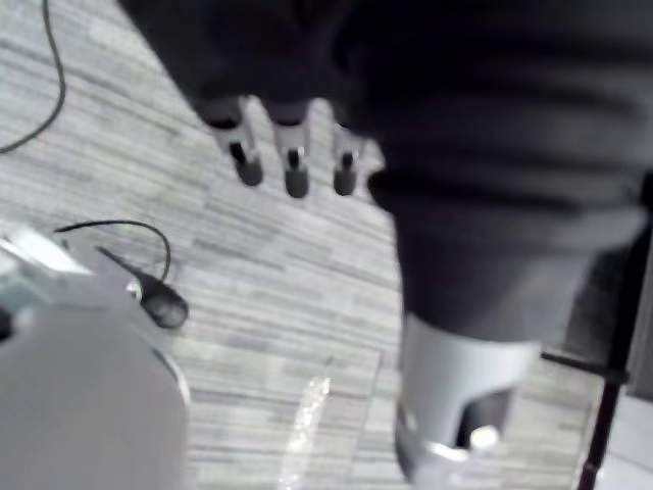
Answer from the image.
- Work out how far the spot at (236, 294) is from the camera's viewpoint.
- The camera is 24 in from the spot at (236, 294).
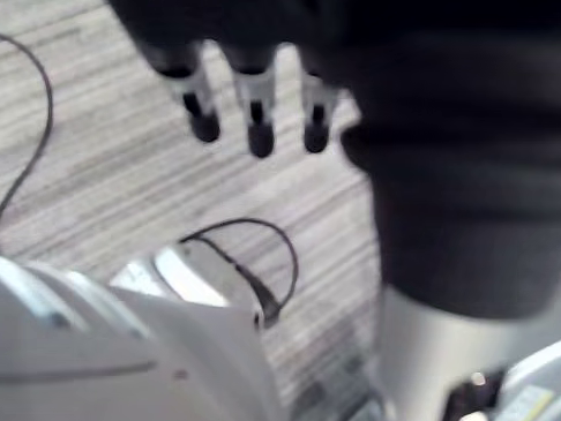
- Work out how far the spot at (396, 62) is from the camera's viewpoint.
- The camera is 2 in from the spot at (396, 62).
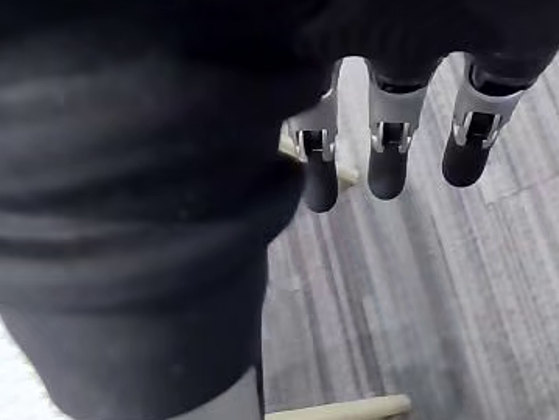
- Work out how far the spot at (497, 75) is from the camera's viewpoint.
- The camera is 5 in from the spot at (497, 75).
